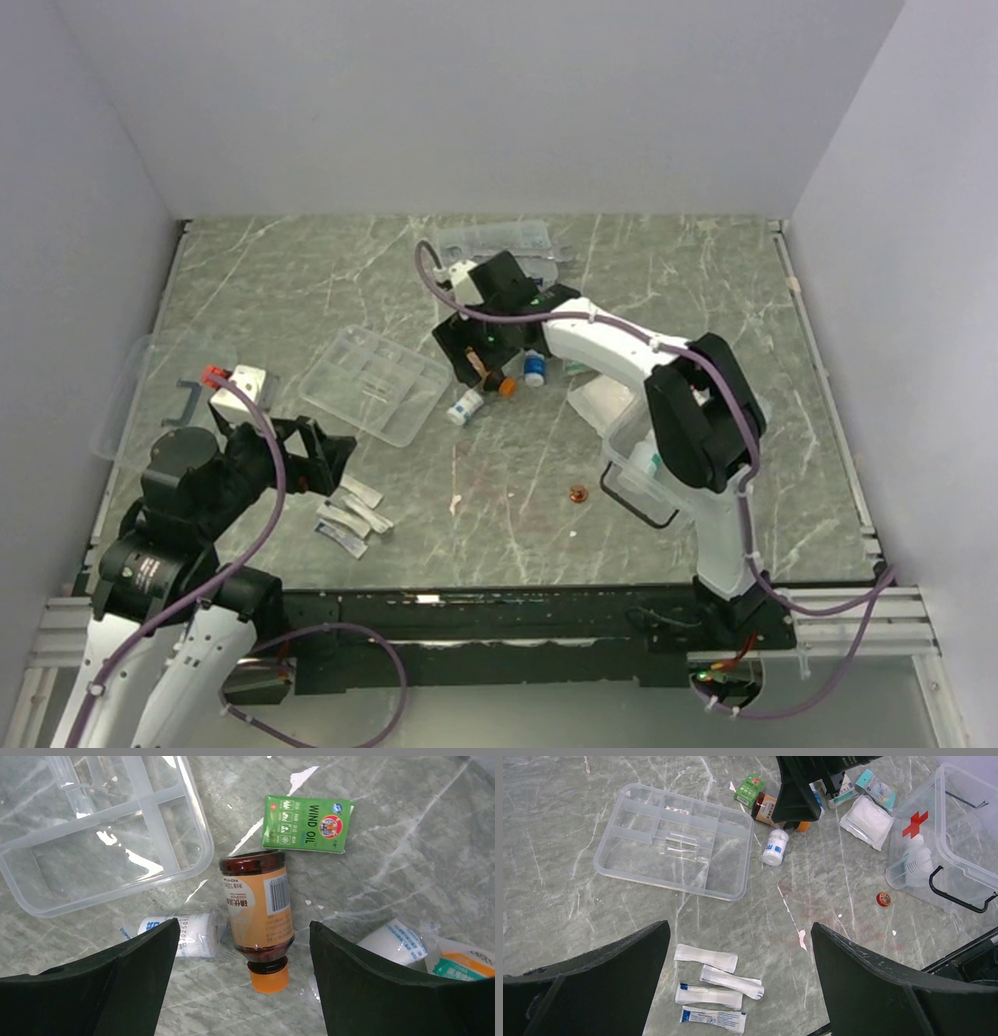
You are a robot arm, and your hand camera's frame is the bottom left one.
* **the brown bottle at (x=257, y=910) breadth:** 0.04m
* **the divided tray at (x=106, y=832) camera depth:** 0.20m
